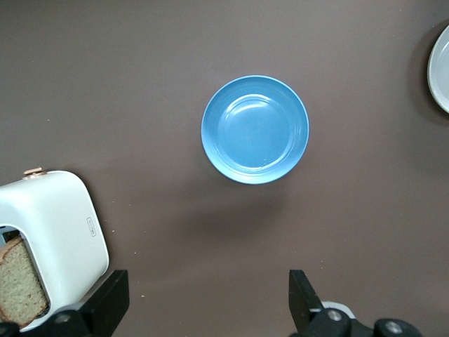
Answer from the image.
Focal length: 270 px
Q1. Does the blue plate measure wider than 13 centimeters across?
A1. Yep.

Q2. Is the brown bread slice or the white toaster the nearer one?
A2. The nearer one is the brown bread slice.

